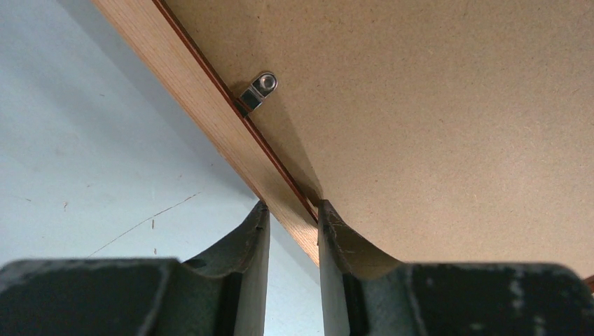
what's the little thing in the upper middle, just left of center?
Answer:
It's a small metal clip with a round hole or rivet at its end.
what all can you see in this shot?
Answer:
A brown board with a light wooden edge strip, a small metal clip, a pale scuffed surface and two black gripper fingers.
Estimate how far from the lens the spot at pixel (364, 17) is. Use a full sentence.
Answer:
The depth of the spot at pixel (364, 17) is 11.3 cm.
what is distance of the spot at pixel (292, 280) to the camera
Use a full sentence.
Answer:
Seen from the camera, the spot at pixel (292, 280) lies at a depth of 19.5 cm.
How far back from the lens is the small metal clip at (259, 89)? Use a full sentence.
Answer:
The distance between the lens and the small metal clip at (259, 89) is 12.2 cm.
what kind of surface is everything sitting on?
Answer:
a pale, scuffed flat surface
